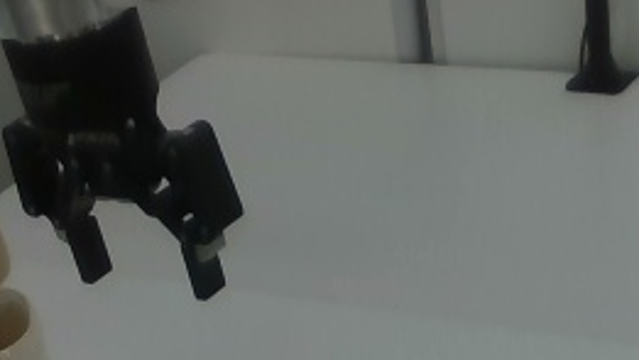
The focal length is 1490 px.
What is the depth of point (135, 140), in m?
0.81
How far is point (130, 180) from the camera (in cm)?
82.5
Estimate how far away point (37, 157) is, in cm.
87.8
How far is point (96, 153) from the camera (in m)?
0.84
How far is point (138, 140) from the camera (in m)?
0.81
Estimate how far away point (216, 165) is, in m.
0.82
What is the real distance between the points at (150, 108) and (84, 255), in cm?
12.4
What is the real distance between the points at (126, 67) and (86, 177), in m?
0.08
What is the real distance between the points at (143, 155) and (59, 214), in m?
0.09
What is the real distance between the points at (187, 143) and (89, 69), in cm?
6.3
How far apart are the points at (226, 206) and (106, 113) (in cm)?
8.2
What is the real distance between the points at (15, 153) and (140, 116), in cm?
10.5
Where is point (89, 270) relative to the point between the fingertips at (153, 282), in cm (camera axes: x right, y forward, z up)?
-4.1, 1.5, 0.8
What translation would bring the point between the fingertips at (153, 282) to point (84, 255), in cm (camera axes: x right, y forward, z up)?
-4.3, 1.0, 1.7
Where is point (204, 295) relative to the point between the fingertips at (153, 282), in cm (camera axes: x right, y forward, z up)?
3.5, -3.5, -1.0
